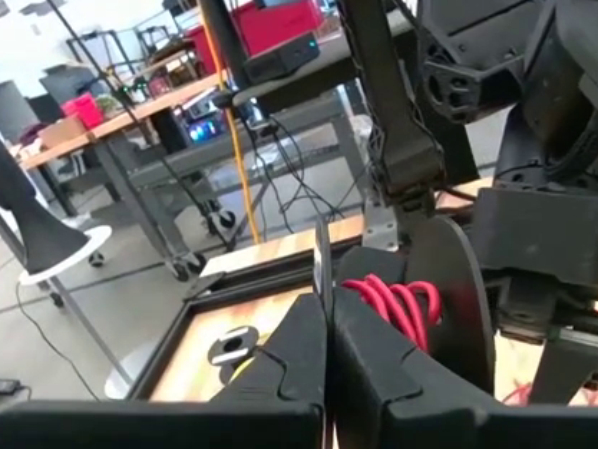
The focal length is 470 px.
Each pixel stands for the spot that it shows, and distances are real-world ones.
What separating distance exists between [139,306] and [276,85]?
6.797 ft

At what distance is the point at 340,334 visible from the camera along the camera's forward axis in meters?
0.081

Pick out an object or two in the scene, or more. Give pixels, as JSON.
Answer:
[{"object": "small black spool", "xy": [458, 309]}]

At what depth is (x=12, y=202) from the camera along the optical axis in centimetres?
165.7

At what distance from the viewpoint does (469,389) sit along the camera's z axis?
6.2 centimetres

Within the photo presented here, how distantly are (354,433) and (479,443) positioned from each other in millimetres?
41

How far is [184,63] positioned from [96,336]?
1.345 meters

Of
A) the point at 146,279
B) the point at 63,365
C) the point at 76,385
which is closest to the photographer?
the point at 76,385

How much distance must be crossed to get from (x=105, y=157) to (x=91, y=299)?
1.108 metres

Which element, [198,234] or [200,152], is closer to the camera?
[200,152]

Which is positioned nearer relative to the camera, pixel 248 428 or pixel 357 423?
pixel 248 428

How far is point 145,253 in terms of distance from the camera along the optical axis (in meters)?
3.371

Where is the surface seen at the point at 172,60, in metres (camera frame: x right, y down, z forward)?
(-0.622, -0.802, 2.268)

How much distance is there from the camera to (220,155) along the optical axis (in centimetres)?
239.8

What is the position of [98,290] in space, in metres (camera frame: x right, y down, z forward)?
(-1.390, 0.456, 3.144)

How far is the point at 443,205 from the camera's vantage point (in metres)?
0.678

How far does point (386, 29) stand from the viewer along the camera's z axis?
48.6 cm

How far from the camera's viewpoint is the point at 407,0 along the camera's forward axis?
312mm
